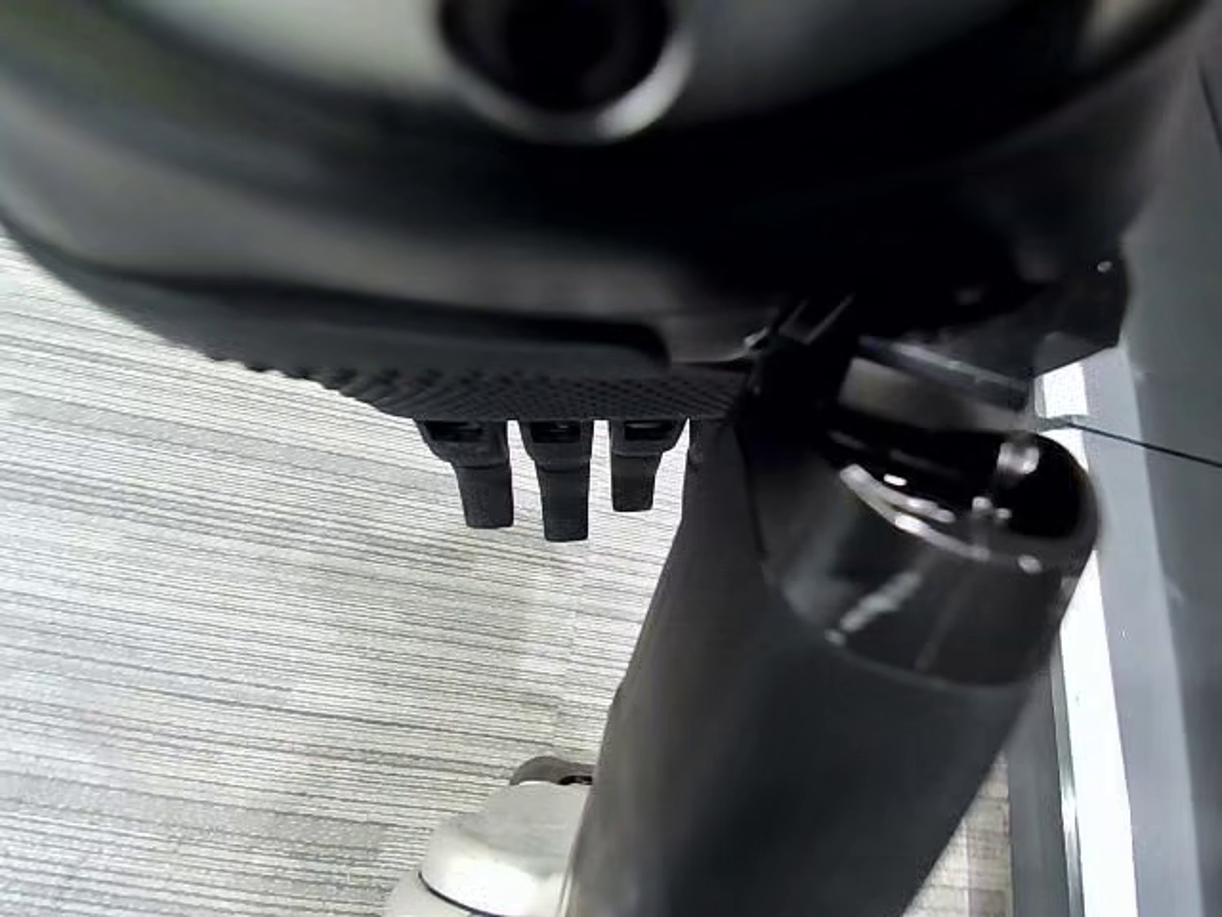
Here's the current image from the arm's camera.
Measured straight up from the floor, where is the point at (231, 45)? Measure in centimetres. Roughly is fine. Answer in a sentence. It's 59cm up.
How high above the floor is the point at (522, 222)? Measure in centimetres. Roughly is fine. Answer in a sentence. It's 58cm up.
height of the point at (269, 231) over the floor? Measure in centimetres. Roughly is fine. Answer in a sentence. It's 58cm up.
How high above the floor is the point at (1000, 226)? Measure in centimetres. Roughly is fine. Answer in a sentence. It's 59cm up.
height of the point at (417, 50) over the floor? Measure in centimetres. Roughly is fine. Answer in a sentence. It's 59cm up.
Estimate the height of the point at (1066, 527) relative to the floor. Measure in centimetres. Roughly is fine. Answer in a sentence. Its height is 58cm.
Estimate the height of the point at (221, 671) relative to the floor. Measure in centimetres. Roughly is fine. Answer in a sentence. It's 0cm up.
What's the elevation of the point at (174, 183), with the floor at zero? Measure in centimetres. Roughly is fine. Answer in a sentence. It's 58cm up.
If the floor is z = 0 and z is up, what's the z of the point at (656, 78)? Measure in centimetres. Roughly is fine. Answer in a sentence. It's 59cm up.
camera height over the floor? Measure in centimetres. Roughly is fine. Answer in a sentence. The camera is at 63cm.
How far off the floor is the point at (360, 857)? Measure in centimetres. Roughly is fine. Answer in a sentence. It's 0cm up.
